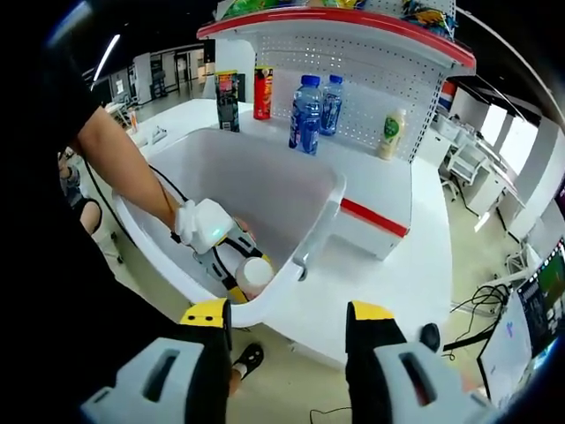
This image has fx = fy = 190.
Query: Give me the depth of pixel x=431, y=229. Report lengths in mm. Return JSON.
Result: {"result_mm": 551}
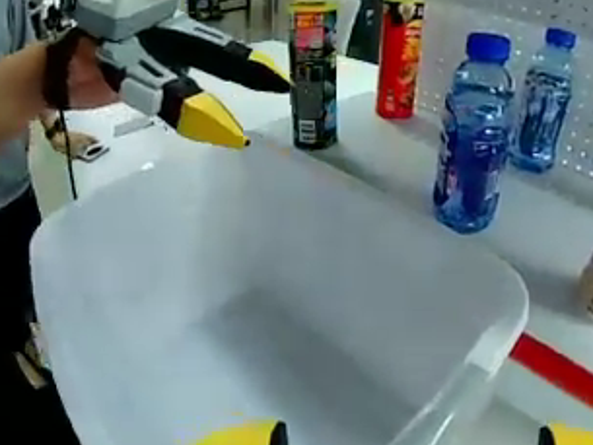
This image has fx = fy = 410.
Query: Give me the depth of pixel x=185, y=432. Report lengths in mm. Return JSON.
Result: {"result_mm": 428}
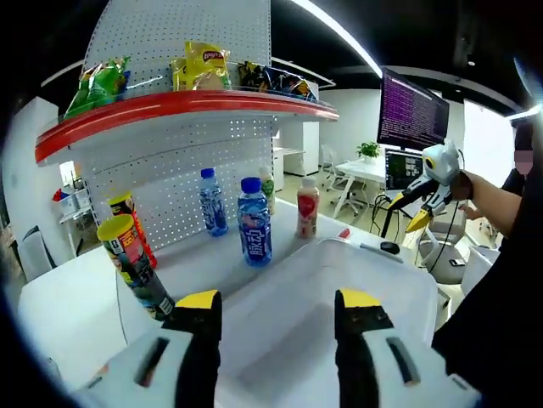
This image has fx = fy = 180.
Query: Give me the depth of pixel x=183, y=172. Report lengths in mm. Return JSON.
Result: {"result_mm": 492}
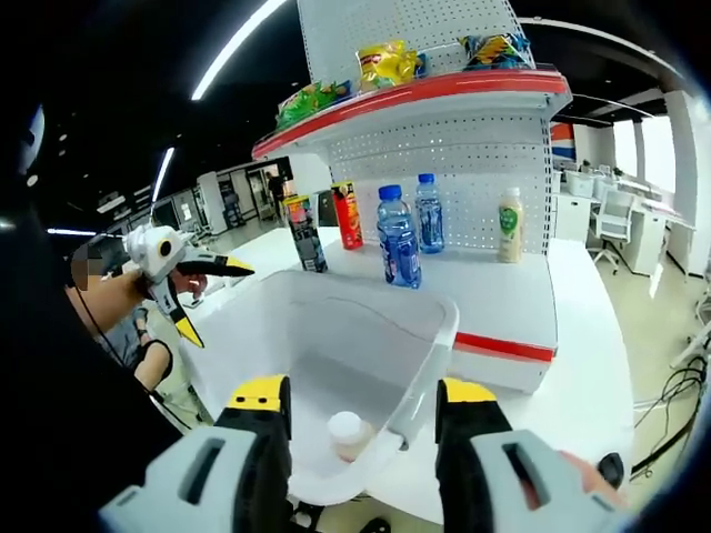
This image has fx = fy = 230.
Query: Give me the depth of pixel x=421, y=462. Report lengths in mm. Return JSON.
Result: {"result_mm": 280}
